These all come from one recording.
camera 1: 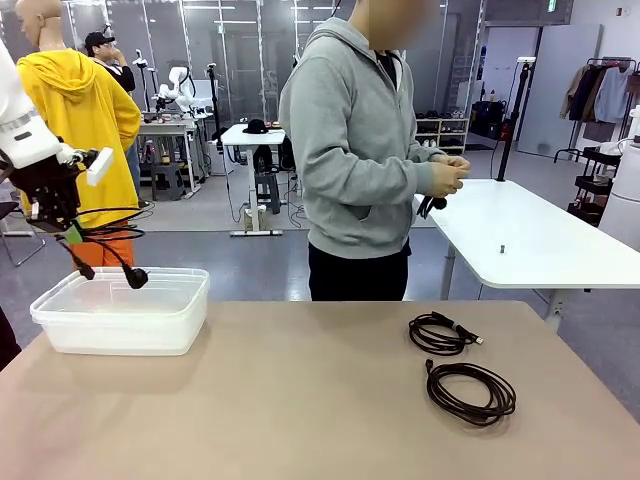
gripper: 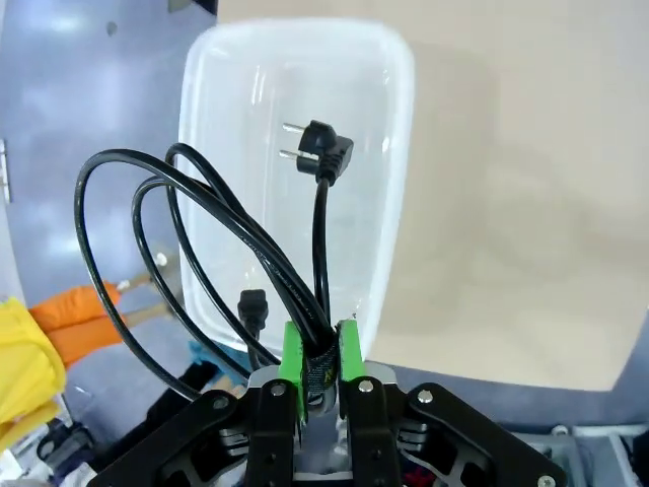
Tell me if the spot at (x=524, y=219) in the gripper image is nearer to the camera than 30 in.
yes
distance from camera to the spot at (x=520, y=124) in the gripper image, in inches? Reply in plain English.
13.2 in.
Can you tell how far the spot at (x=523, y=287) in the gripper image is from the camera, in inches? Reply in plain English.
It's 15.3 in away.
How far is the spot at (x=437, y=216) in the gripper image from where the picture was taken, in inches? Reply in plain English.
Roughly 15.5 in from the viewpoint.
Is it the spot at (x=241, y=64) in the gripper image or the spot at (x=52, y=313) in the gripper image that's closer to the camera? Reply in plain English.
Looks like the spot at (x=241, y=64) in the gripper image.
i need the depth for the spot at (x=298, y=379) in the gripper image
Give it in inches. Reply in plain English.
Roughly 4.4 in from the viewpoint.
